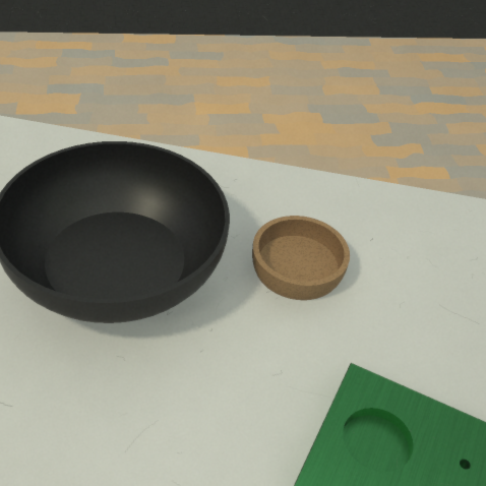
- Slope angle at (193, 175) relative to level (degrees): 85
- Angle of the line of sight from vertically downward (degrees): 45
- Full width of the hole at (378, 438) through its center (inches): 1.3
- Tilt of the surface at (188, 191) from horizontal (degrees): 65
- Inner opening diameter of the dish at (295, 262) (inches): 1.9
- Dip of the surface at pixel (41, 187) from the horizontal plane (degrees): 69
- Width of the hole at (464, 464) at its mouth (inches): 0.2
